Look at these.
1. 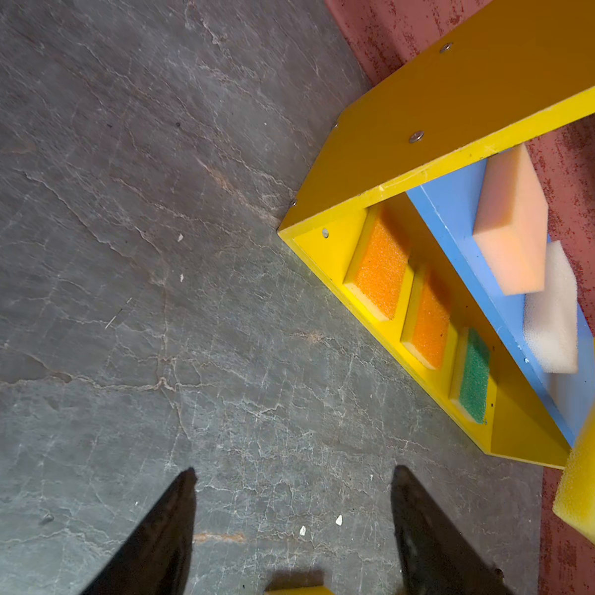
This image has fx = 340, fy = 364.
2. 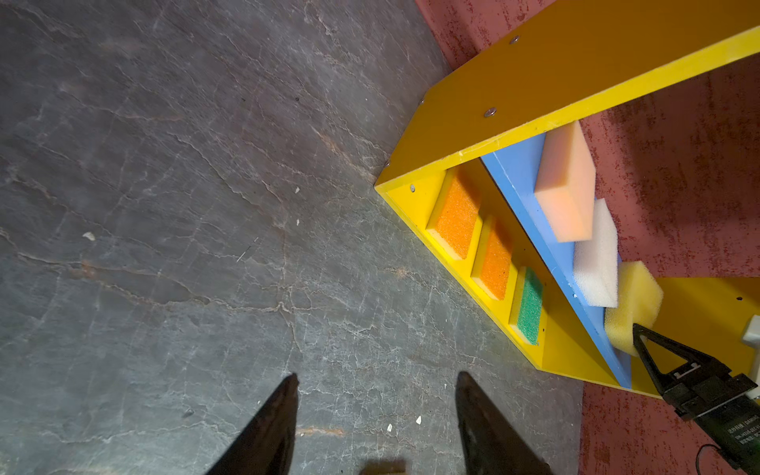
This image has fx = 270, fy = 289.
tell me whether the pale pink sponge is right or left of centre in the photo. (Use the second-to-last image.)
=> Right.
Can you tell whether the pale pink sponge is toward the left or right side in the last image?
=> Right.
